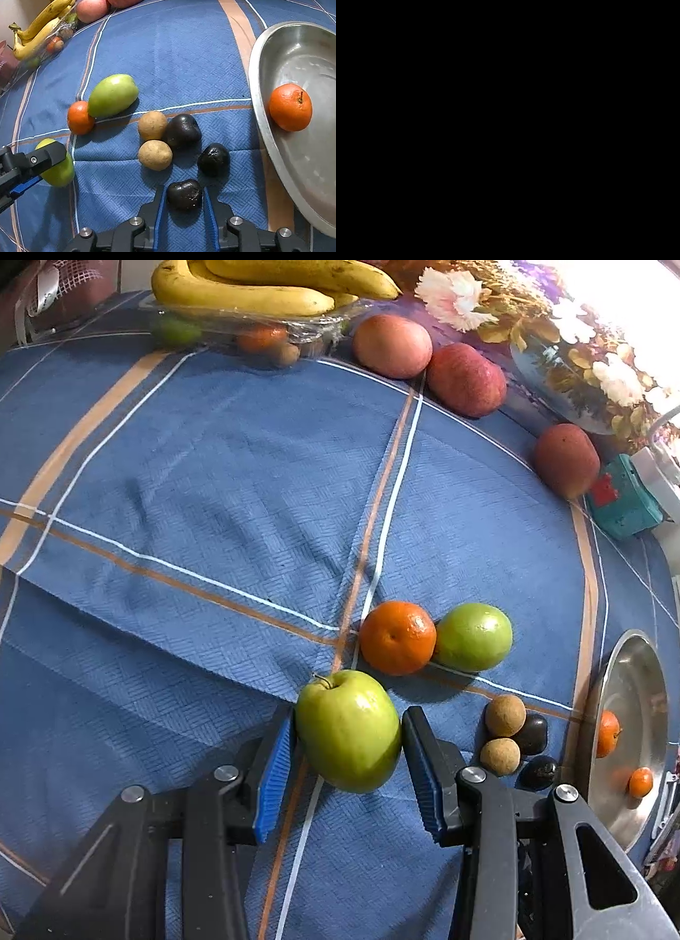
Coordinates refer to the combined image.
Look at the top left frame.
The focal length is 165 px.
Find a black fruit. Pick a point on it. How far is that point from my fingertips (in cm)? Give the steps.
Where the fingertips would meet: at (184, 193), depth ≈ 12.9 cm
Black fruit: at (184, 195), depth ≈ 11.5 cm
Ahead = object depth − fingertip depth = 11.5 − 12.9 = -1.4 cm
Right of the fingertips ≈ 0.0 cm
Down from the fingertips ≈ -0.2 cm
Total distance = √(ahead² + right² + down²) = √((-1.4)² + 0.0² + (-0.2)²) = 1.4 cm
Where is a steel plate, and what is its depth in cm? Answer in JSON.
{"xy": [318, 194], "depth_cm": 10.6}
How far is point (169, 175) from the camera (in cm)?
13.6
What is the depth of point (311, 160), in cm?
11.6
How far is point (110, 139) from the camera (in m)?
0.153
